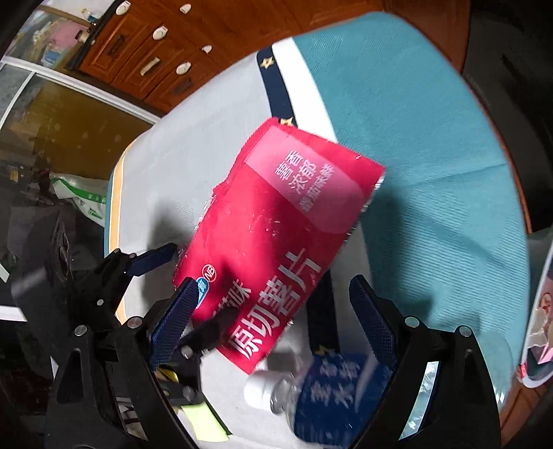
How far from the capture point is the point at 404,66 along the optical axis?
0.118m

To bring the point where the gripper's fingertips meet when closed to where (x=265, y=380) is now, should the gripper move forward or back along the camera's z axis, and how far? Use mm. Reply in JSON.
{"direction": "back", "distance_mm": 26}

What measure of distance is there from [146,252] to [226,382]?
0.149 m

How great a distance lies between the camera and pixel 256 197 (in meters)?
0.147

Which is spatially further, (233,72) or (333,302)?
(233,72)

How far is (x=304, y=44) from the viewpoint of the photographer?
16.2cm

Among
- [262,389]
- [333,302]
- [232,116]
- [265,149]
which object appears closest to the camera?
[262,389]

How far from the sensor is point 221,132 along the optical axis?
0.198 m

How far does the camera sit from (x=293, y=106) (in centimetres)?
16.3

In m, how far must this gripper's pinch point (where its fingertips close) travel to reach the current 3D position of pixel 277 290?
0.008

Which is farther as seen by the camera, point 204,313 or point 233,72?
point 233,72

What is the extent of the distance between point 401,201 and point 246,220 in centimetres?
10.5

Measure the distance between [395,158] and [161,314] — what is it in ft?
0.523

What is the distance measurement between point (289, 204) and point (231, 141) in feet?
0.323

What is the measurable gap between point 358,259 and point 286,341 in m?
0.080

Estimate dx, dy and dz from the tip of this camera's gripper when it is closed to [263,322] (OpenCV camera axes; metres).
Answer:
(-0.009, 0.032, 0.007)

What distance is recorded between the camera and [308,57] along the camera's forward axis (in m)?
0.160

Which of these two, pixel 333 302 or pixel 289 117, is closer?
pixel 333 302

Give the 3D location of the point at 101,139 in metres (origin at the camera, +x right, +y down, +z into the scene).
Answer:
(-0.969, -0.471, 0.828)

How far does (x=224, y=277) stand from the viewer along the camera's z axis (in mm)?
151

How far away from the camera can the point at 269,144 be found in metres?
0.153

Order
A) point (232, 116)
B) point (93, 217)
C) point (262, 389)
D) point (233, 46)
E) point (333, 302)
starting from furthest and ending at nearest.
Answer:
point (93, 217), point (233, 46), point (232, 116), point (333, 302), point (262, 389)

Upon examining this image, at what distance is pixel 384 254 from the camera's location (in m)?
0.119

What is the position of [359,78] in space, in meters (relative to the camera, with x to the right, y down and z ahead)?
(0.071, -0.121, 0.137)

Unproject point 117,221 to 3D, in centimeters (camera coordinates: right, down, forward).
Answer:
(-27.5, -0.3, 30.2)

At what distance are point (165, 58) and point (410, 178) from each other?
39.55 inches

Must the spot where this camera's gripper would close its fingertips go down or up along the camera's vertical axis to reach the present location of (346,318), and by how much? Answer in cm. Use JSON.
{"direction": "down", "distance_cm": 2.6}
